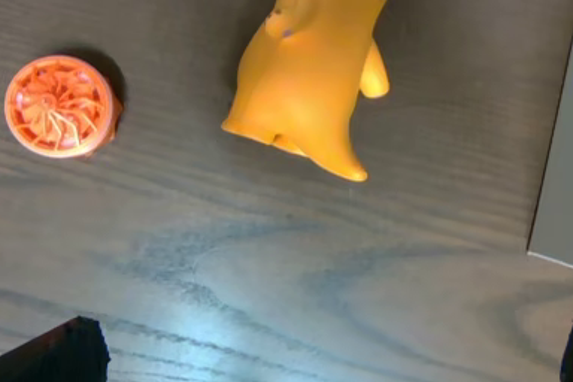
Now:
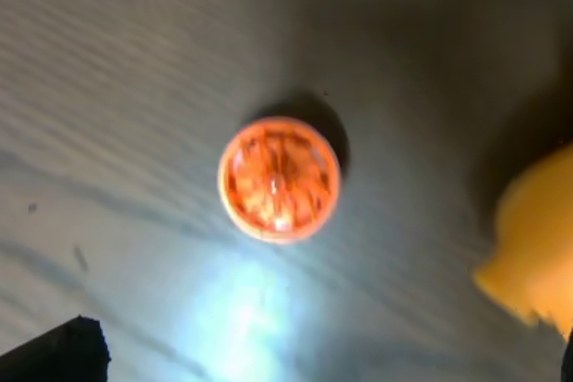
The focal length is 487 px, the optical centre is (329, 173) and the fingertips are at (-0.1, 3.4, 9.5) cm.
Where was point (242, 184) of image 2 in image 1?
[27, 115]
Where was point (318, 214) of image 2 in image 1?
[98, 122]
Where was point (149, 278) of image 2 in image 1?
out of view
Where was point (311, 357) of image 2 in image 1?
[147, 260]
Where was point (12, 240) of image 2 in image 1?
out of view
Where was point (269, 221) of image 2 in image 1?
[57, 139]
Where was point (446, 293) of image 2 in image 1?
[236, 169]
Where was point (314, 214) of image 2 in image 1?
[94, 123]
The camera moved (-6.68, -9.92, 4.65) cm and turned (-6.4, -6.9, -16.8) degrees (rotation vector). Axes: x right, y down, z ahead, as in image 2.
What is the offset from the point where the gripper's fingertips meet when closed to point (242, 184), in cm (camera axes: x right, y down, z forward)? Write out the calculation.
In image 1: (27, 115)
Lens distortion: small
Corrected for the turn = (27, 115) rotated by (6.4, 6.9, 16.8) degrees = (131, -10)
Shift in y = -10 - 184 = -194 px
Pixels from centre = -10 - 173 = -183 px
Depth = (focal length * move down - pixels from centre * move ahead) / shift = (487 * (-9.92) - (-183) * 4.65) / (-194) = (-4831.04 - (-850.95)) / (-194) = -3980.09 / (-194) = 20.5 cm
Right of the camera = (x - centre x) * depth / focal length = (242 - 329) * 20.5 / 487 = -3.7 cm
Down from the camera = (y - centre y) * depth / focal length = (184 - 173) * 20.5 / 487 = 0.5 cm
From the fingertips = (right, down, depth) - fingertips = (-3.7, 0.5, 20.5) - (-0.1, 3.4, 9.5) = (-3.6, -2.9, 11.0) cm
Is that point where the fingertips would close? no
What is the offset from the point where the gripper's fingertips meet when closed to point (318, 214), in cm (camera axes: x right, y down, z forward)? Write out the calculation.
In image 1: (98, 122)
Lens distortion: small
Corrected for the turn = (98, 122) rotated by (6.4, 6.9, 16.8) degrees = (192, 15)
Shift in y = 15 - 214 = -199 px
Pixels from centre = 15 - 173 = -158 px
Depth = (focal length * move down - pixels from centre * move ahead) / shift = (487 * (-9.92) - (-158) * 4.65) / (-199) = (-4831.04 - (-734.7)) / (-199) = -4096.34 / (-199) = 20.6 cm
Right of the camera = (x - centre x) * depth / focal length = (318 - 329) * 20.6 / 487 = -0.5 cm
Down from the camera = (y - centre y) * depth / focal length = (214 - 173) * 20.6 / 487 = 1.7 cm
From the fingertips = (right, down, depth) - fingertips = (-0.5, 1.7, 20.6) - (-0.1, 3.4, 9.5) = (-0.4, -1.7, 11.1) cm
Is that point where the fingertips would close? no
